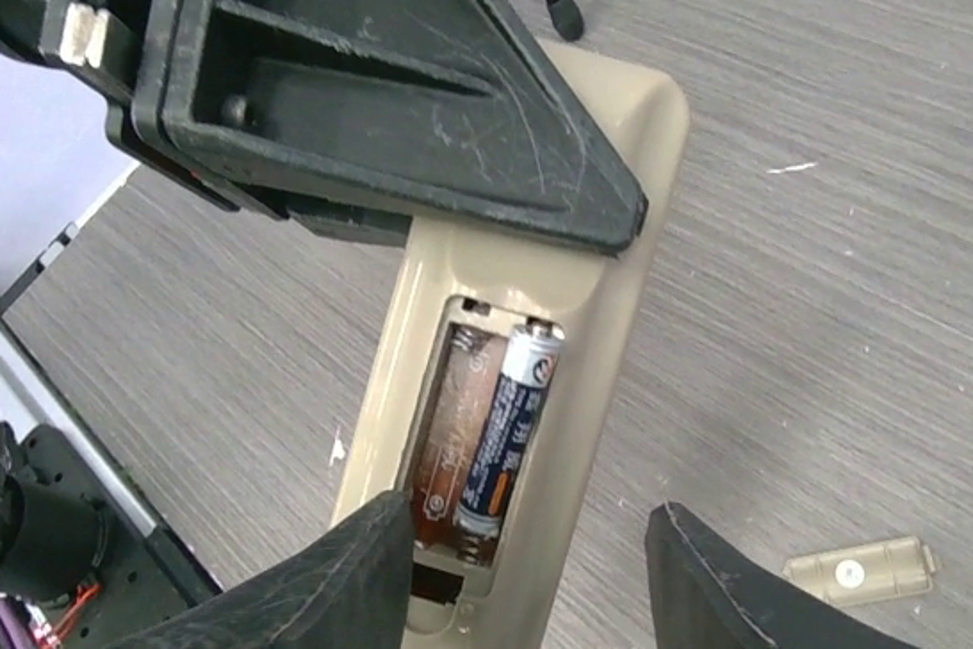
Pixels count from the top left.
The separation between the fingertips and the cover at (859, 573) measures 23.1 cm.
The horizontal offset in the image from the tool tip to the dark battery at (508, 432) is 0.3 cm left.
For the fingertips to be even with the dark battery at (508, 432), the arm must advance 1.1 cm.
